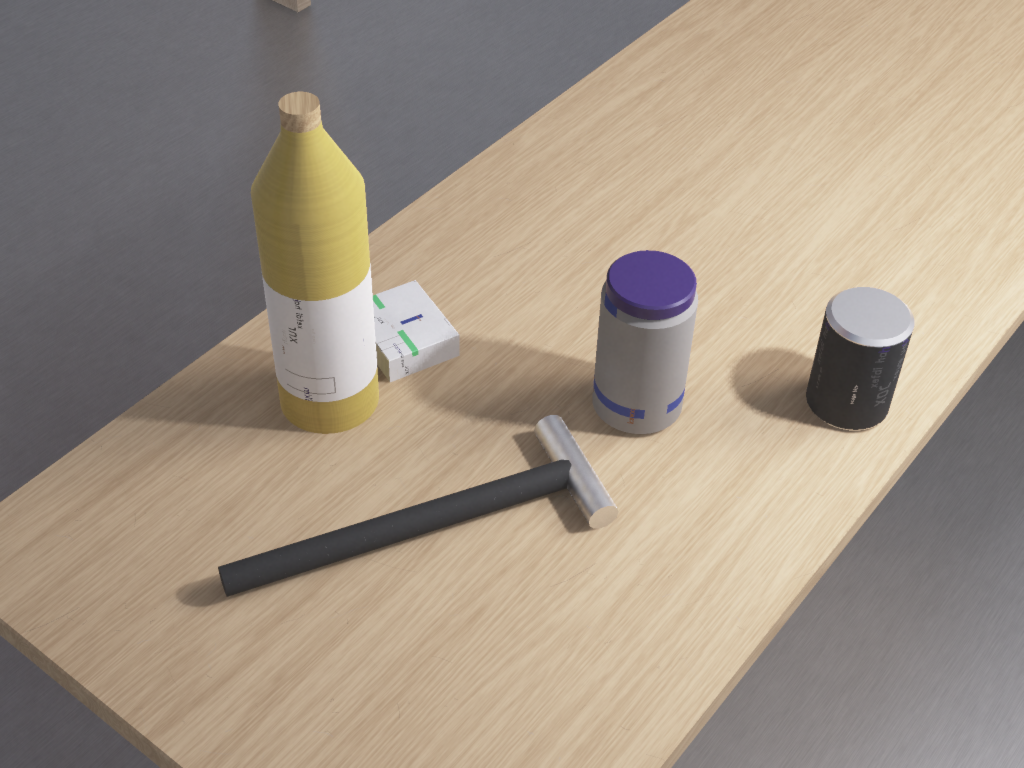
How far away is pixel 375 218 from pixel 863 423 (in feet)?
5.073

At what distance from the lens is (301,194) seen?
41.64 inches

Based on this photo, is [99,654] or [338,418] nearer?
[99,654]

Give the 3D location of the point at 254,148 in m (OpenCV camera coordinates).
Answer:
(-0.507, -0.464, 2.780)

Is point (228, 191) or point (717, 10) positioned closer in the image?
point (717, 10)

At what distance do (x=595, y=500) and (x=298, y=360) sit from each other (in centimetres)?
27.1

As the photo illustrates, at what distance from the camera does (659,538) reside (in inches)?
45.45

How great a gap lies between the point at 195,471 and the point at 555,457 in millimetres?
305

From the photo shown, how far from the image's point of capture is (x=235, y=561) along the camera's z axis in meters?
1.101

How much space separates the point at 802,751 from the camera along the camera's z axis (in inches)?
73.28

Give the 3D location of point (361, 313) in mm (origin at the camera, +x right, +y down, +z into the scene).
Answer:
(-123, -58, 1156)

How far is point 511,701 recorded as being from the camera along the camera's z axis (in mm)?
1044

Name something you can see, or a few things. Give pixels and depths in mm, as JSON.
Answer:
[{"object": "bottle", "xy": [316, 273], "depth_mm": 1100}, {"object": "hammer", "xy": [438, 514], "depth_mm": 1139}]

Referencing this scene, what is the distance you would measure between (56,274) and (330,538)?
1571mm

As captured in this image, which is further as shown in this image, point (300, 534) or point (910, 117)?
point (910, 117)

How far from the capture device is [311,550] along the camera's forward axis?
3.637 ft

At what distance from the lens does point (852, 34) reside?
5.602 ft

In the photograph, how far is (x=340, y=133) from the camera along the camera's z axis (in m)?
2.820
